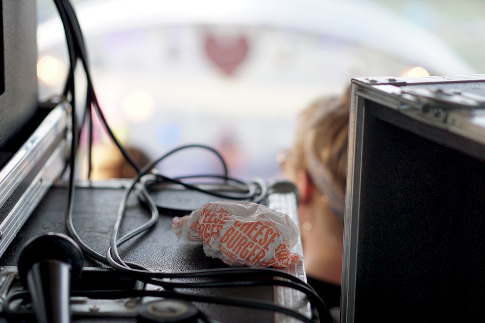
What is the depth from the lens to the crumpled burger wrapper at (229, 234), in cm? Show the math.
Edges: (172, 229), (299, 229)
Actual size parallel to the image plane ≈ 12.6 cm
Size in the image = 299 - 172 = 127 px
Focal length ≈ 1200 px
Distance = focal length · actual size / size in the image = 1200 · 12.6 / 127 = 119.1 cm
